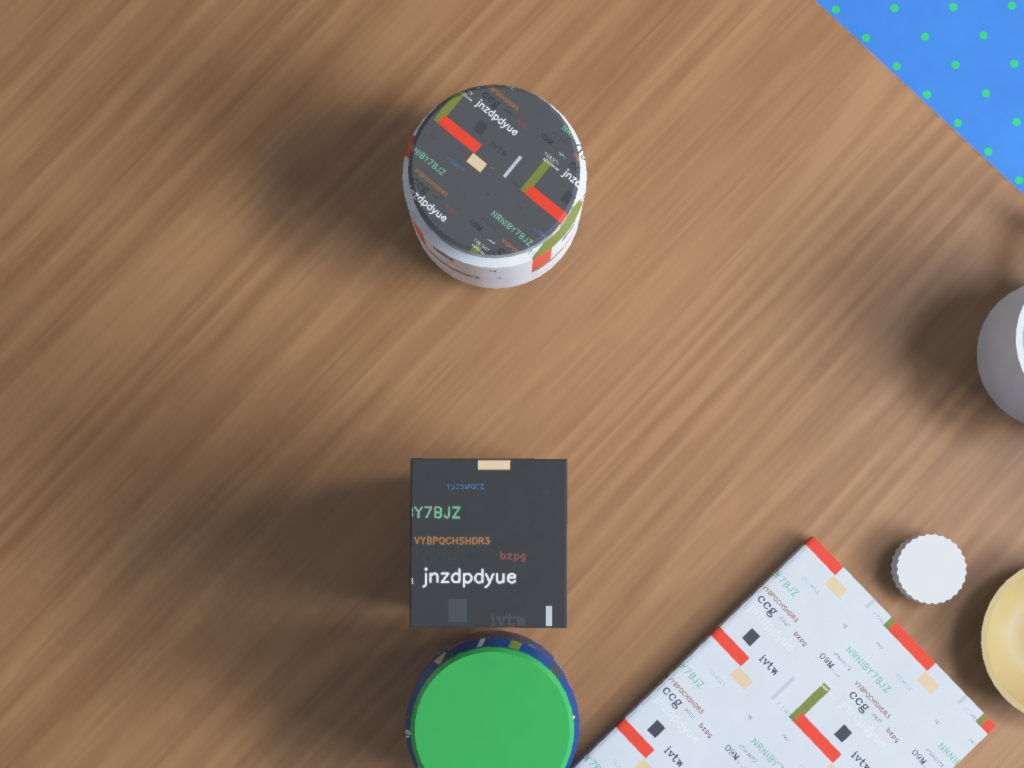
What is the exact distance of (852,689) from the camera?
1018 mm

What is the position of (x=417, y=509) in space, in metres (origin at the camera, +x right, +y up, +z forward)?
(-0.039, -0.051, 0.839)

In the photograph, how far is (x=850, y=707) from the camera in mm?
1017

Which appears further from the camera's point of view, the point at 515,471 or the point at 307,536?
the point at 307,536

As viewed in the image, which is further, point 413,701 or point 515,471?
point 413,701

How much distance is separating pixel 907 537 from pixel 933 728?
0.096m

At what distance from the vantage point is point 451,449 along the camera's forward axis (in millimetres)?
1038

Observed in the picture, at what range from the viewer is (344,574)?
103.4 cm

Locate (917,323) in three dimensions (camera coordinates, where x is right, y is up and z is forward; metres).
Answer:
(0.206, 0.031, 1.043)

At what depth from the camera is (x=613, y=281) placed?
3.427 feet

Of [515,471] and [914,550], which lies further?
[914,550]

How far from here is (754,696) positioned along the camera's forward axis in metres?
1.018

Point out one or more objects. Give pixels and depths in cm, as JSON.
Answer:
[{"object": "jar", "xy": [494, 185], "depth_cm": 94.0}]

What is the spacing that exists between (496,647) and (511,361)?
17.1 cm

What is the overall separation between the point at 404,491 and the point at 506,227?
0.168m

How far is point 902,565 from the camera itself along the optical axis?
3.340 ft

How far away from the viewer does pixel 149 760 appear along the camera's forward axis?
1.027 meters

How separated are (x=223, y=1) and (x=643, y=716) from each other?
422 mm
